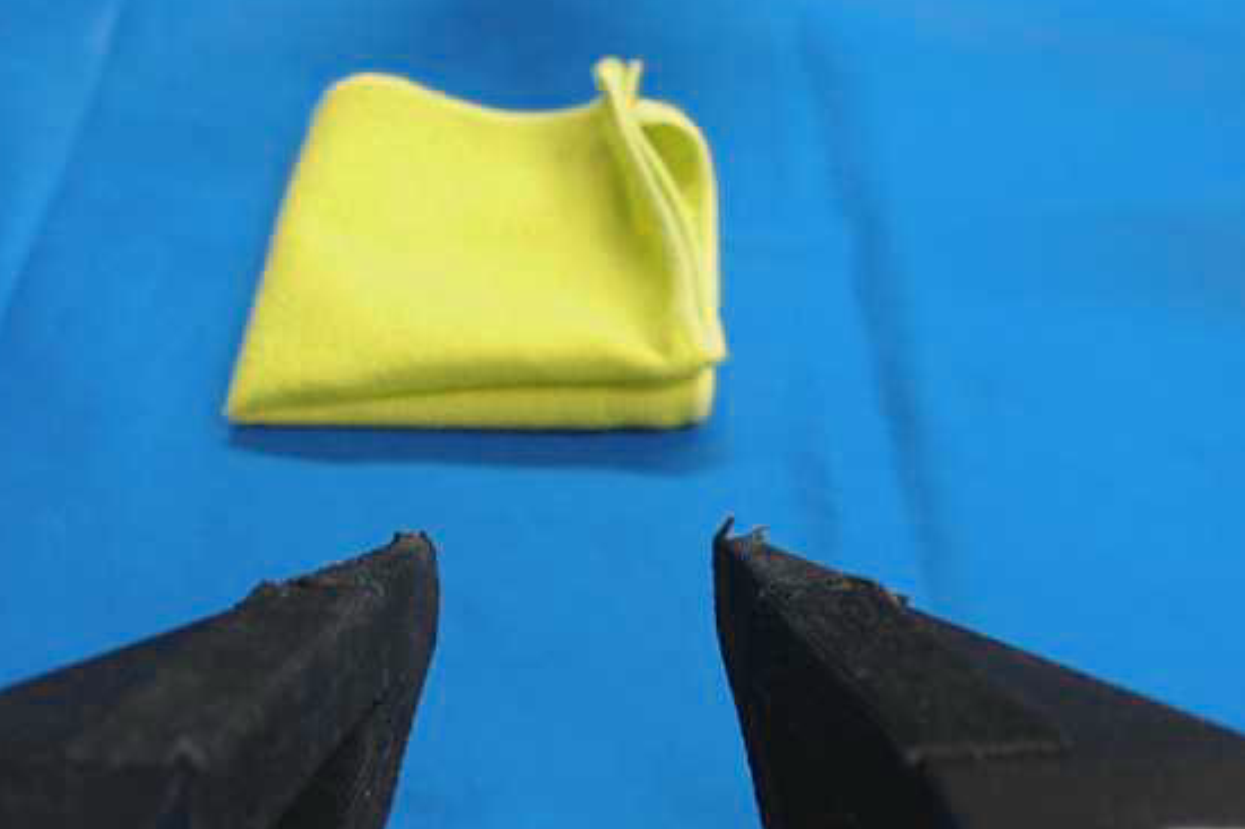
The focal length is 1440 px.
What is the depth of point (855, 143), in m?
0.505
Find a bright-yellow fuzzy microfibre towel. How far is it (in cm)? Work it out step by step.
Location: (482, 265)
Opposite edges: (272, 243), (715, 243)
Size in pixels = 715 − 272 = 443 px
Physical size ≈ 13.5 cm
Depth = focal length × physical size ÷ size in pixels = 1440 × 13.5 ÷ 443 = 43.9 cm
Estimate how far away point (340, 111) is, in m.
0.471
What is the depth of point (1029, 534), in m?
0.379
